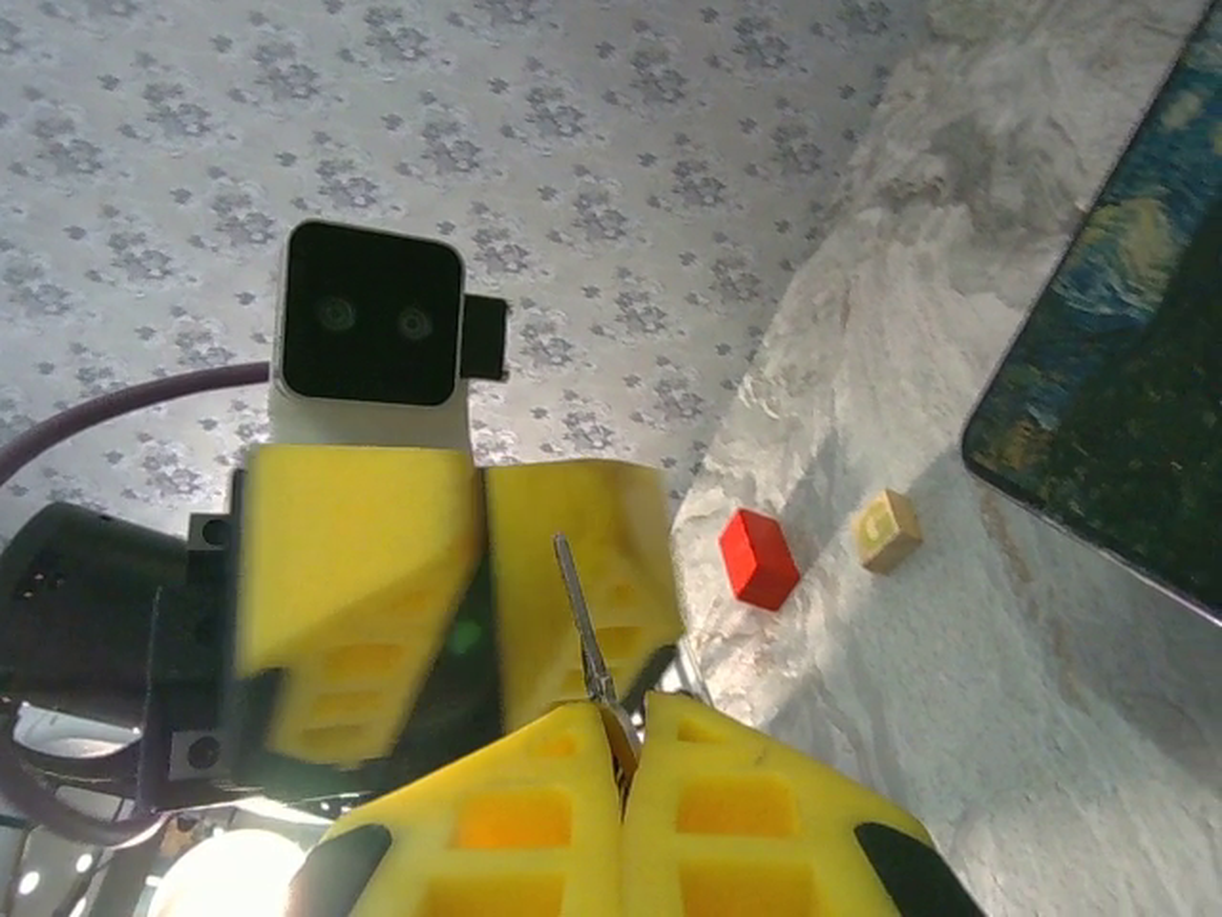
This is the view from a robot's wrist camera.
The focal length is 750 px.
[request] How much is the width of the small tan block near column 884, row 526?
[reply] A grasp on the small tan block near column 884, row 526 requires a jaw opening of about 0.035 meters.
